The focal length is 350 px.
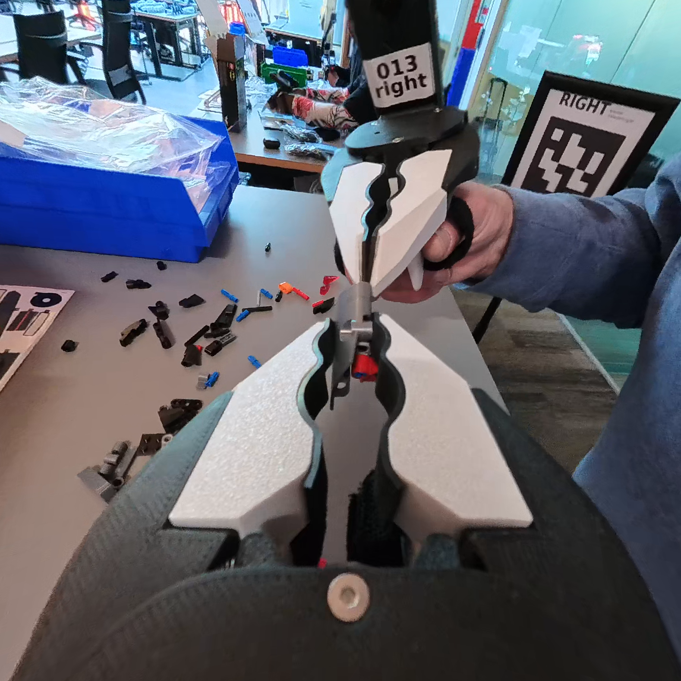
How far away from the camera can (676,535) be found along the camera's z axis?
0.585 feet

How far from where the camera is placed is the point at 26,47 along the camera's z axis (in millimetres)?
1615

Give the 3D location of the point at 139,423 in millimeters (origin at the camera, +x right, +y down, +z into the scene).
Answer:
(-153, 64, 268)

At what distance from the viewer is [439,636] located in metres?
0.04

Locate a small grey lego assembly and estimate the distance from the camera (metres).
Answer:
(350, 337), 0.129 metres

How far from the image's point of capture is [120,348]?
1.049ft

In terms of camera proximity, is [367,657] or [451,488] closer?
[367,657]

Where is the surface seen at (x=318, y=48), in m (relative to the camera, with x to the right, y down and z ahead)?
(-0.250, -3.523, 4.404)

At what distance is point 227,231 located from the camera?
49.3 cm

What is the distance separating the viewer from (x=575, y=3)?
240.5 centimetres

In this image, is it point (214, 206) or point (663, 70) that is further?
point (663, 70)

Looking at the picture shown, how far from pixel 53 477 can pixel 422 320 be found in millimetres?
354

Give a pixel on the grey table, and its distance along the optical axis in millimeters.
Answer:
(49, 458), 242 millimeters

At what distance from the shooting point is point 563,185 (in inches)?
30.49

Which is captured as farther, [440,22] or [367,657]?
[440,22]

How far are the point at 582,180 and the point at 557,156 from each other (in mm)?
75

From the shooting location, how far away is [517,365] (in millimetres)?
1841

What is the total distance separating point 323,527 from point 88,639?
0.657 feet

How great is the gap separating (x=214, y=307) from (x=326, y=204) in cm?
31.5
